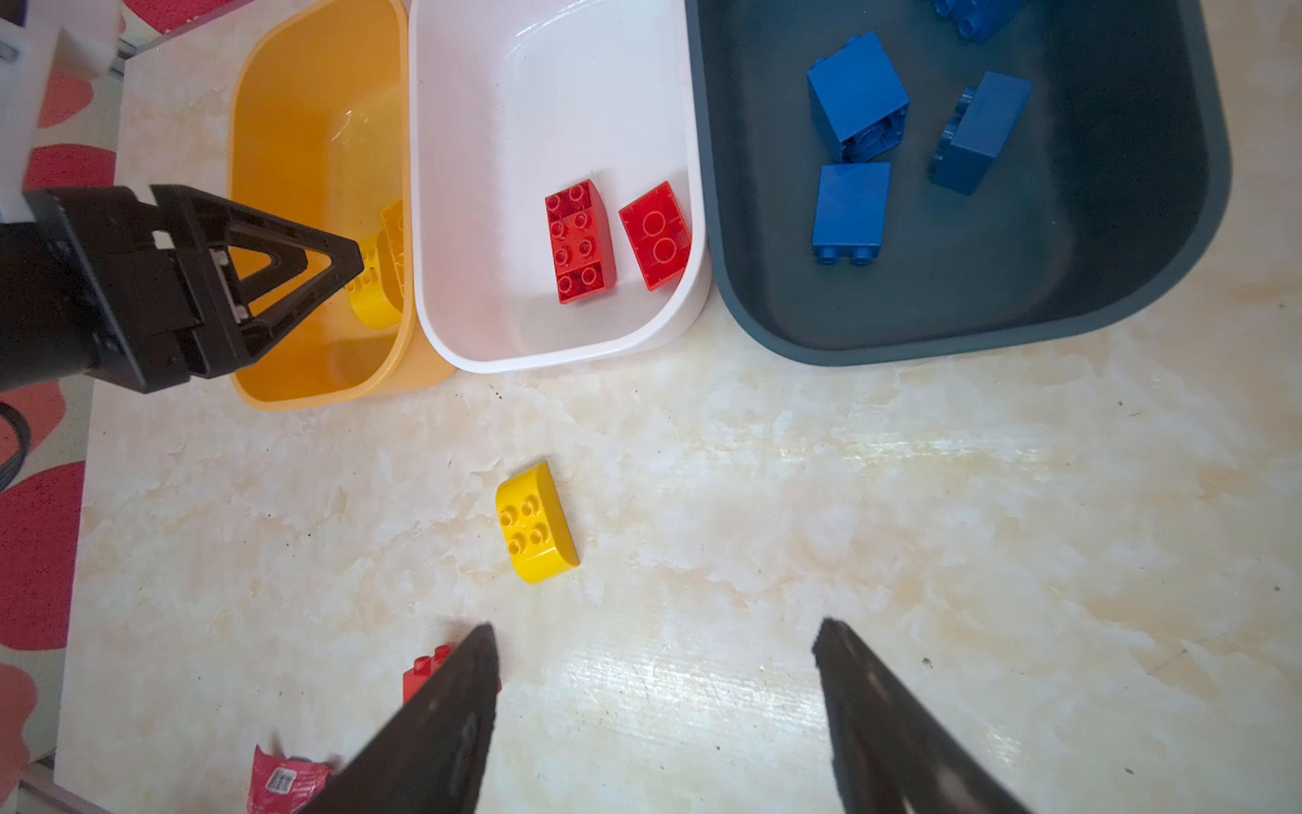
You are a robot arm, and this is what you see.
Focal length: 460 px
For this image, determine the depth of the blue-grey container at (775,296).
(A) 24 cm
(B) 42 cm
(A) 24 cm
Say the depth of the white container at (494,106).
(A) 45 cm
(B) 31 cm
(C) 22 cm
(B) 31 cm
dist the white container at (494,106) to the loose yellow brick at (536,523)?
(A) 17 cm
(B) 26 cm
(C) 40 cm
(B) 26 cm
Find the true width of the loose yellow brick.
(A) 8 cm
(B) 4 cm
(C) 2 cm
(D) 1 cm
(B) 4 cm
